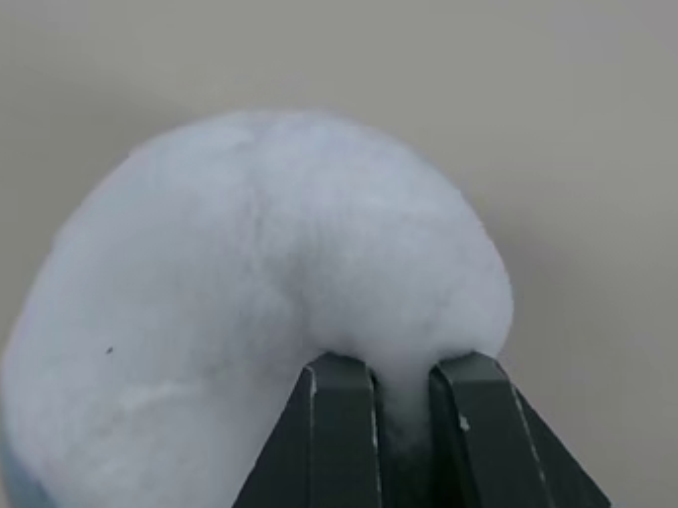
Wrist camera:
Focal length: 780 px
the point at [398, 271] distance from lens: 9.4 cm
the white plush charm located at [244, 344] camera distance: 9.5 cm
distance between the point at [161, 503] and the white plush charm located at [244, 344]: 2.1 cm
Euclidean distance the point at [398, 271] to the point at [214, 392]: 2.7 cm
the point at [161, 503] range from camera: 8.9 cm
